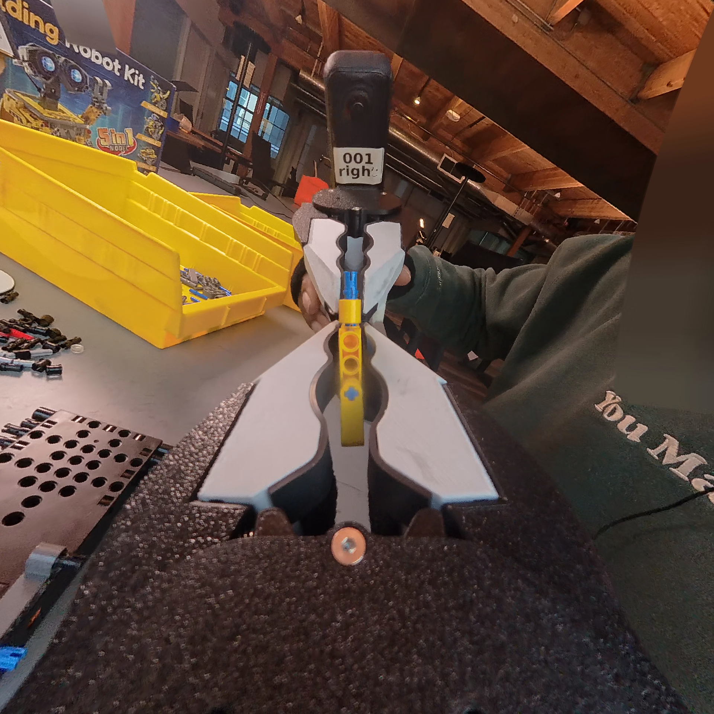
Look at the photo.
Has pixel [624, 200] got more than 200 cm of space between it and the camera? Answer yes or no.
yes
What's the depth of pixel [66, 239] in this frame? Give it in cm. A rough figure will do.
approximately 26 cm
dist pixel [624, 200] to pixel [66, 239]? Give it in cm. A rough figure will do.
approximately 534 cm
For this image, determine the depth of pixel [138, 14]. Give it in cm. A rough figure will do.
approximately 354 cm
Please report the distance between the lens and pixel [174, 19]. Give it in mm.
approximately 3924 mm
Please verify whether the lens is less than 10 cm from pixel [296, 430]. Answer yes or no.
yes
